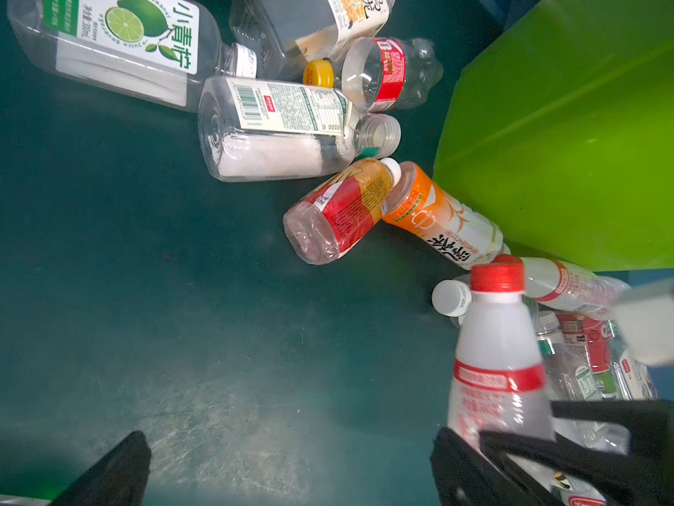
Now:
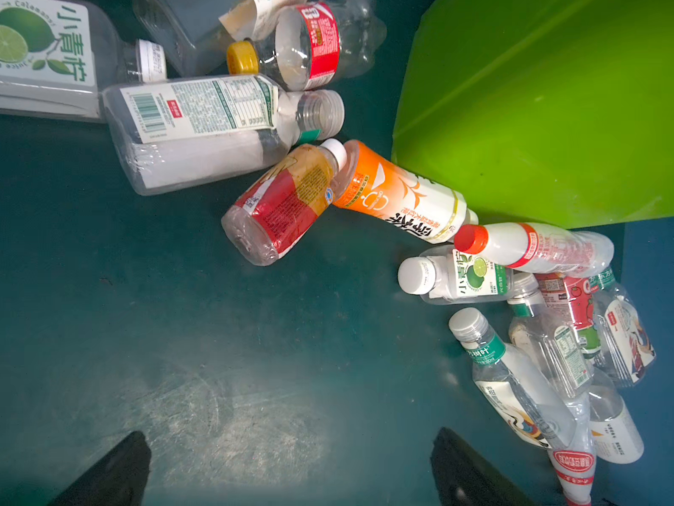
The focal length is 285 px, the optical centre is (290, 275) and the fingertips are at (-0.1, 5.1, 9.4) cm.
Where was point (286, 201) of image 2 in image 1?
[352, 204]
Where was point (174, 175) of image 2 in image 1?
[255, 165]
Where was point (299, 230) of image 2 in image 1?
[358, 235]
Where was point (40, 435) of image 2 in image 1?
[82, 406]
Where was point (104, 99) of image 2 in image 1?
[206, 85]
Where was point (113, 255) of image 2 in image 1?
[178, 234]
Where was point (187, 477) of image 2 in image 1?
[220, 473]
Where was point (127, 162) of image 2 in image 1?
[211, 147]
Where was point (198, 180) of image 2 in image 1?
[271, 174]
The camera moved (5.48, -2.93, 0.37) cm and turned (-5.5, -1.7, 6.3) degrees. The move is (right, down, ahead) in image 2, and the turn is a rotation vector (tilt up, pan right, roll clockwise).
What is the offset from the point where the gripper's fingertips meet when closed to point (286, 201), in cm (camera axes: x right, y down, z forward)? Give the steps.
Same point in image 1: (352, 204)
Lens distortion: small
Without the rotation = (352, 204) rotated by (5.5, 1.7, -6.3) degrees = (353, 166)
Disparity in x = 353 - 286 = 67 px
Pixels from centre = 353 - 290 = 63 px
Depth = (focal length * move right - pixels from centre * move ahead) / disparity = (285 * 5.48 - 63 * 0.37) / 67 = (1561.8 - 23.31) / 67 = 1538.49 / 67 = 23.0 cm
Right of the camera: about -0.3 cm
Down from the camera: about -5.6 cm
Offset = (right, down, depth) - fingertips = (-0.3, -5.6, 23.0) - (-0.1, 5.1, 9.4) = (-0.2, -10.7, 13.6) cm
Would the fingertips close on that exact spot? no
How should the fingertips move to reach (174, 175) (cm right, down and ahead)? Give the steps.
Same point in image 1: (255, 165)
Lens distortion: small
Without the rotation = (255, 165) rotated by (5.5, 1.7, -6.3) degrees = (248, 137)
Disparity in x = 248 - 174 = 74 px
Pixels from centre = 248 - 290 = -42 px
Depth = (focal length * move right - pixels from centre * move ahead) / disparity = (285 * 5.48 - (-42) * 0.37) / 74 = (1561.8 - (-15.54)) / 74 = 1577.34 / 74 = 21.3 cm
Right of the camera: about -8.7 cm
Down from the camera: about -7.0 cm
Offset = (right, down, depth) - fingertips = (-8.7, -7.0, 21.3) - (-0.1, 5.1, 9.4) = (-8.6, -12.1, 11.9) cm
Would the fingertips close on that exact spot? no
